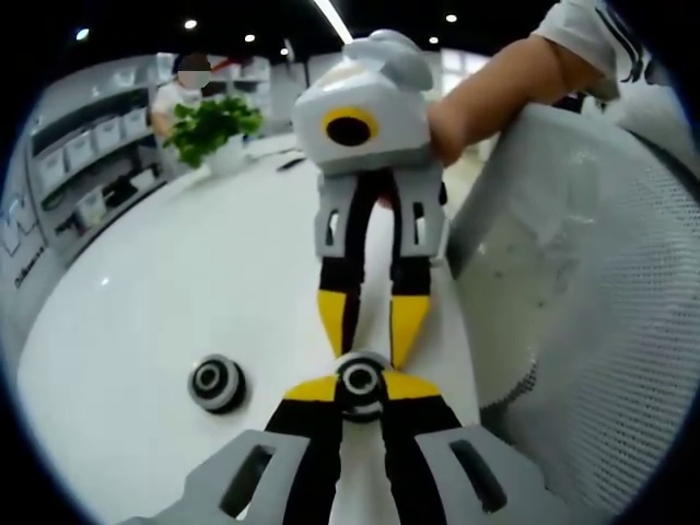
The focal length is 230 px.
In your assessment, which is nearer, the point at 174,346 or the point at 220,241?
the point at 174,346

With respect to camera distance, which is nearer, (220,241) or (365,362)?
(365,362)

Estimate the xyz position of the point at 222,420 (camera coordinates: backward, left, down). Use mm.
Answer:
(-113, 90, 101)

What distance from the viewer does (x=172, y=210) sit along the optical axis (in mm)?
473

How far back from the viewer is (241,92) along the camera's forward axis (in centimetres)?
250.4

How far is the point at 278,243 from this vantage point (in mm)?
274

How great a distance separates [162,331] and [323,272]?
18.8cm

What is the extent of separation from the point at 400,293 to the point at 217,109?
75.7 cm

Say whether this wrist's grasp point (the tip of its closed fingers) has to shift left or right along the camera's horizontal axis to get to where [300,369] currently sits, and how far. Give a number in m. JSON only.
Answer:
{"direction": "left", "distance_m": 0.042}

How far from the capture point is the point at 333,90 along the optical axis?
0.078 m

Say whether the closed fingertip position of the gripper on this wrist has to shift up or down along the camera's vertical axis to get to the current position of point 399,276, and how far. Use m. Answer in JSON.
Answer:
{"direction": "up", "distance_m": 0.055}

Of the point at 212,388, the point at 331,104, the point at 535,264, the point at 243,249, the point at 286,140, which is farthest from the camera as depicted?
the point at 286,140

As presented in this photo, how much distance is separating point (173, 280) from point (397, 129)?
30.3 centimetres

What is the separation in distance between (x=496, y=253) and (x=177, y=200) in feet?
2.583

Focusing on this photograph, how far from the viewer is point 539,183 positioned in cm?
14.9

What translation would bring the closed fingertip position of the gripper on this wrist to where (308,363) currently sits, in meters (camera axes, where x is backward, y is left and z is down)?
(-0.035, 0.037, 0.007)

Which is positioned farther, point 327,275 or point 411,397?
point 327,275

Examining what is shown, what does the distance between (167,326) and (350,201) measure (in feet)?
0.714

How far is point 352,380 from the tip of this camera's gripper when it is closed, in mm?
12

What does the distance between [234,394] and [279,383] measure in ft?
0.107

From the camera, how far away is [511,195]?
7.17 inches

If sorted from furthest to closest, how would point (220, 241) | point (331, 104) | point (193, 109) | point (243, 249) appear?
point (193, 109) > point (220, 241) > point (243, 249) > point (331, 104)

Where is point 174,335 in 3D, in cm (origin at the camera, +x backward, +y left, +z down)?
(-16.8, 17.6, 6.3)

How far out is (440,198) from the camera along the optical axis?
0.128m

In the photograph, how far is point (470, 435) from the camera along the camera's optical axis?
0.053 metres

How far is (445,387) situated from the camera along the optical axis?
12.9 cm

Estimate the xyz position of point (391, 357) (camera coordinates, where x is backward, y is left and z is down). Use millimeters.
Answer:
(-148, -23, 59)
